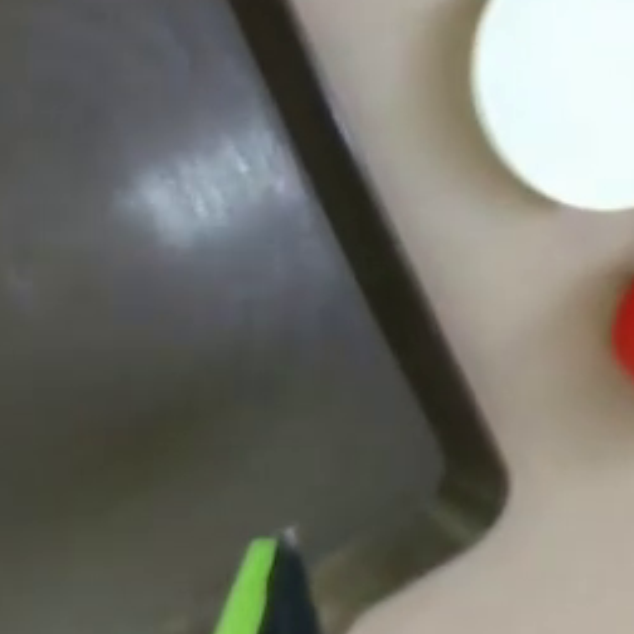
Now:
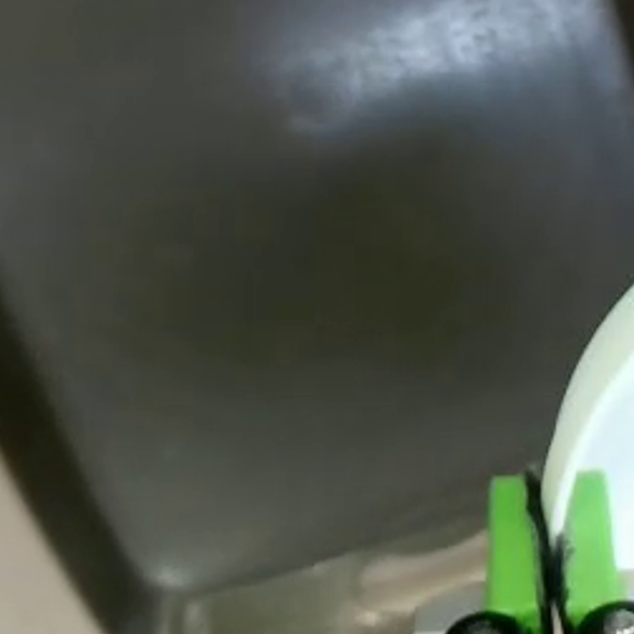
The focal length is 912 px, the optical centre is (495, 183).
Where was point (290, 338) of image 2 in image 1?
[50, 465]
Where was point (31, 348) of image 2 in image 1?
out of view
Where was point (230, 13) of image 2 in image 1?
out of view
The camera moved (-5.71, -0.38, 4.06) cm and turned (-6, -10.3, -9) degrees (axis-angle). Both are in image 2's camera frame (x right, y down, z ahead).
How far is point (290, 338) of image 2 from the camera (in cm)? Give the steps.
In image 1: (50, 465)
Lens distortion: too large to triangulate
Depth ≈ 33.2 cm
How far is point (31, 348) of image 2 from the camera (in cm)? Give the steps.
In image 1: out of view, so can't triangulate
Depth ≈ 29.5 cm
